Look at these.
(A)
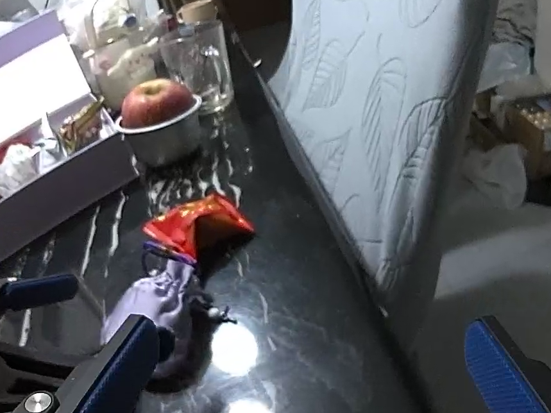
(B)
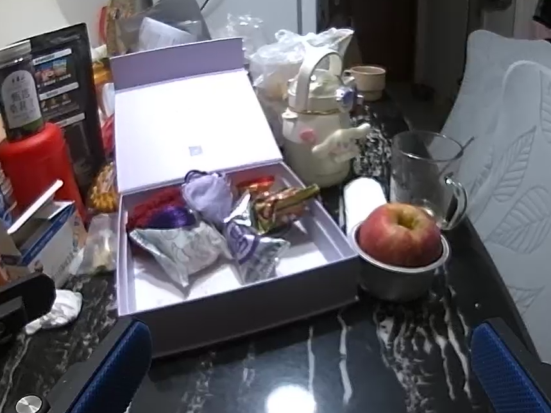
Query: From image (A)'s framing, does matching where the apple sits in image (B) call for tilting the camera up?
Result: yes
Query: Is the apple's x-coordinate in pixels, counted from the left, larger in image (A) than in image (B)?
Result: no
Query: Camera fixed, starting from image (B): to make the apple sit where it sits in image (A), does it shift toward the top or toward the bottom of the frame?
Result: toward the top
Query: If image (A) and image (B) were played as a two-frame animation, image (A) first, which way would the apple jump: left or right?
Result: right
